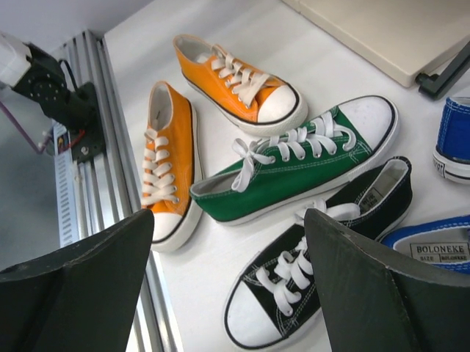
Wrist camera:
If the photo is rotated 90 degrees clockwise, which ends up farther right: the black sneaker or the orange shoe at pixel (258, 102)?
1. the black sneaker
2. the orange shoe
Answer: 2.
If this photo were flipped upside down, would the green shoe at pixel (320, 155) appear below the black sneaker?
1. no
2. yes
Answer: 2.
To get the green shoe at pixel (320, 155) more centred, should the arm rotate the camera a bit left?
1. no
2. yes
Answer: 1.
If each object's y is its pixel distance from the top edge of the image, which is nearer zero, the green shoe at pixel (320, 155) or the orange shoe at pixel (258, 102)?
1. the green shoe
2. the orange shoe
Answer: 2.
